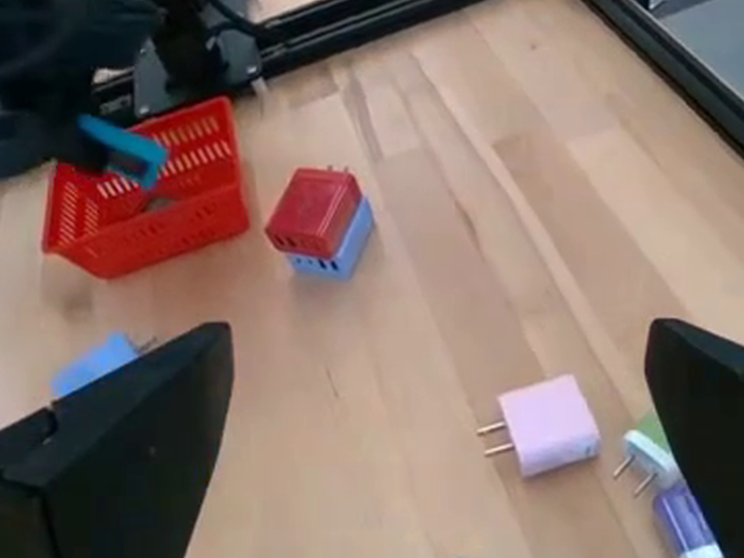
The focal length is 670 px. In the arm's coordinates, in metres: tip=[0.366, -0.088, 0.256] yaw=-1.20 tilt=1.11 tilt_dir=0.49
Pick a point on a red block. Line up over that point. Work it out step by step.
Red block: at (321, 197)
Where the gripper would land: below the picture
Offset right in the picture ≈ -0.105 m
Offset up in the picture ≈ 0.264 m
Picture right, in the arm's axes = (cos(yaw), sin(yaw)) = (cos(-1.20), sin(-1.20)) = (0.362, -0.932)
Picture up, in the arm's axes = (-sin(yaw), cos(yaw)) = (0.932, 0.362)
Move = offset right × picture right + offset up × picture up = -0.105 × (0.362, -0.932) + 0.264 × (0.932, 0.362) = (0.208, 0.193) m
New position = tip + move = (0.366, -0.088) + (0.208, 0.193) = (0.574, 0.105) m
Distance to move = √(0.208² + 0.193²) = 0.284 m
Lined up before moving (within 0.02 m)? 0.284 ≥ 0.02, so no
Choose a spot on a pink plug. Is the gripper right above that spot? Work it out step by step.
Pink plug: at (550, 426)
Where the gripper would land: below the picture
Offset right in the picture ≈ 0.020 m
Offset up in the picture ≈ 0.101 m
Picture right, in the arm's axes = (cos(yaw), sin(yaw)) = (cos(-1.20), sin(-1.20)) = (0.362, -0.932)
Picture up, in the arm's axes = (-sin(yaw), cos(yaw)) = (0.932, 0.362)
Move = offset right × picture right + offset up × picture up = 0.020 × (0.362, -0.932) + 0.101 × (0.932, 0.362) = (0.101, 0.018) m
New position = tip + move = (0.366, -0.088) + (0.101, 0.018) = (0.467, -0.070) m
Distance to move = √(0.101² + 0.018²) = 0.103 m
Lined up (within 0.02 m)? 0.103 ≥ 0.02, so no
